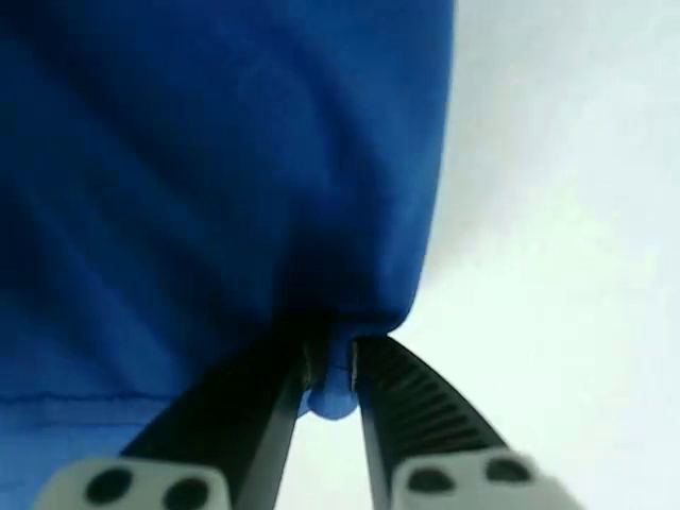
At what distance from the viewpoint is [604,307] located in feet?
0.49

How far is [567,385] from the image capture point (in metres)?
0.16

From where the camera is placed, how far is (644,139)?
13.1 centimetres

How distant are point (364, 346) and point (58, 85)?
0.09 meters

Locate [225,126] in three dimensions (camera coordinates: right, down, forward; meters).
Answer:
(-0.029, -0.030, 0.111)

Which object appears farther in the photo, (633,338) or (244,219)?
(633,338)

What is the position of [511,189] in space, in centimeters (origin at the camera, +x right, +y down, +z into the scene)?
(4.3, -1.8, 12.9)

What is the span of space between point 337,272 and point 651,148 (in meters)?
0.09

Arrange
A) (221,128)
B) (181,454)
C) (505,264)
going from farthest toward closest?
(505,264) > (221,128) > (181,454)

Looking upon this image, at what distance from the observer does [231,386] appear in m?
0.10

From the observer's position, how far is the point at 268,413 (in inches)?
3.60

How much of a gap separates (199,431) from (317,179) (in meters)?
0.06

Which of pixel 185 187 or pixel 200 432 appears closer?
pixel 200 432

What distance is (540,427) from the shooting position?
164 mm

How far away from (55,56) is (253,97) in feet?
0.14

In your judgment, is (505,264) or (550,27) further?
(505,264)

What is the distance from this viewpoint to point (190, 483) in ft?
0.23

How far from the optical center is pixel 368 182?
11.9 cm

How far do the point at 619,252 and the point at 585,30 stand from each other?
6.5 centimetres

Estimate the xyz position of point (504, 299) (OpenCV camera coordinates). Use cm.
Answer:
(4.6, 1.3, 14.2)

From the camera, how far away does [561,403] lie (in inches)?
6.38

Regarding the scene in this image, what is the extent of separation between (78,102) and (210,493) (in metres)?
0.09

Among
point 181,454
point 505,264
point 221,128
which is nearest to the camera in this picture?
point 181,454
